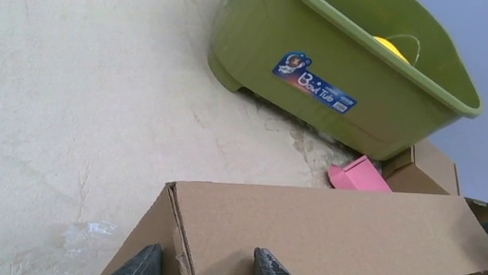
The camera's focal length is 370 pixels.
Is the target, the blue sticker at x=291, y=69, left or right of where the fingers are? right
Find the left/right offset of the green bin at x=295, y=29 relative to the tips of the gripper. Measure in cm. right 8.6 centimetres
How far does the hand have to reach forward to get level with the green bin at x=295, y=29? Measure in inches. 12.9 inches
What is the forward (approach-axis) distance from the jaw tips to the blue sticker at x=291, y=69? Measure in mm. 334 millimetres
